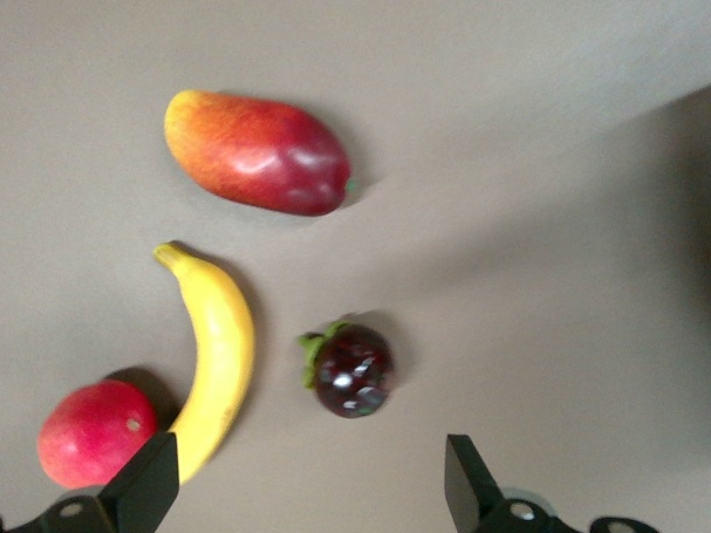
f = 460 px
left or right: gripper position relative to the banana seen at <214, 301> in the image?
right
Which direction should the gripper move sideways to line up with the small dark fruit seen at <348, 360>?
right
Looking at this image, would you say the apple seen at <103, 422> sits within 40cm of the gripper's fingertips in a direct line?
Yep.
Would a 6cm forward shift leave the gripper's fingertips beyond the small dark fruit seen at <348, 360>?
Nope.
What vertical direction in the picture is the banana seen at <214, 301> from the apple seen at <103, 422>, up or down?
up
